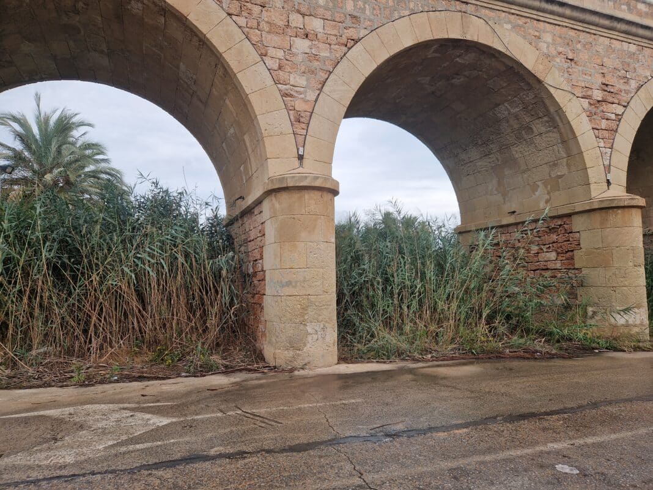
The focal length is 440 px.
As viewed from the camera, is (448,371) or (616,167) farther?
(616,167)

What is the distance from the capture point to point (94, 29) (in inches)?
188

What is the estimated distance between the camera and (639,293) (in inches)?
231

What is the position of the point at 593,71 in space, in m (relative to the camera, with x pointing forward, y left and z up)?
(6.21, -3.77, 2.44)

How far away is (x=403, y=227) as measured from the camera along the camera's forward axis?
603 centimetres

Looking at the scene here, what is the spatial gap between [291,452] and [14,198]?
4.56 metres

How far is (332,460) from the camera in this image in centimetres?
220

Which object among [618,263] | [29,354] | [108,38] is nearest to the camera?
[29,354]

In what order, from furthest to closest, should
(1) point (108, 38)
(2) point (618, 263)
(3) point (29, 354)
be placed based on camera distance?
(2) point (618, 263)
(1) point (108, 38)
(3) point (29, 354)

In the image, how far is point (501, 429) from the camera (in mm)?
2609

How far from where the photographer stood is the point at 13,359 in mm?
4148

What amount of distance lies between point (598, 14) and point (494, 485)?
681 cm

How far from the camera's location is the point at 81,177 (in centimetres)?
1357

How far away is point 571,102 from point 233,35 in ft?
14.8

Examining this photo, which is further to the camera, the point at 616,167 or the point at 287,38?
the point at 616,167

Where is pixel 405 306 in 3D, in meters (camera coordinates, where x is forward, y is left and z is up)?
(5.19, -0.93, -0.73)

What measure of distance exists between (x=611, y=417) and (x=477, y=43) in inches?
173

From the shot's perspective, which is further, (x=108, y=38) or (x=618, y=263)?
(x=618, y=263)

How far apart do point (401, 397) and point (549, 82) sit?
4.80m

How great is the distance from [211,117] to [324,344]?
10.6 ft

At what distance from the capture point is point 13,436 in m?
2.54

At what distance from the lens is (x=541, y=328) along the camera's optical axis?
5.87 m

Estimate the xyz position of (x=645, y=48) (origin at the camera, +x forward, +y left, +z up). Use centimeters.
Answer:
(666, -483, 297)
